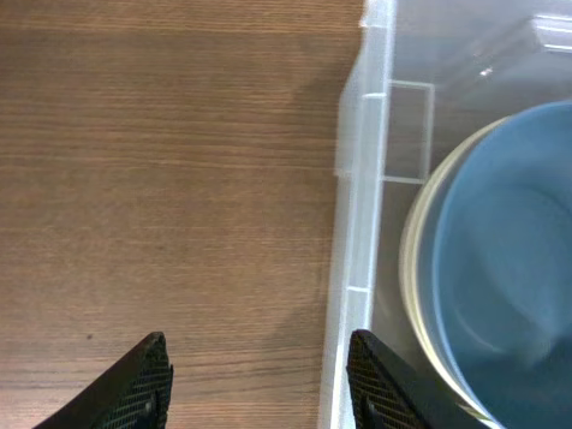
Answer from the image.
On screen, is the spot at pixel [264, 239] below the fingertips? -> no
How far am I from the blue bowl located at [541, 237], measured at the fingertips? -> roughly 27 centimeters
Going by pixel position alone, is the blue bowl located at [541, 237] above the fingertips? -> yes
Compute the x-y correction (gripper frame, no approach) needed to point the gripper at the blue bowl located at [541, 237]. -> right: 20 centimeters, then down: 6 centimeters
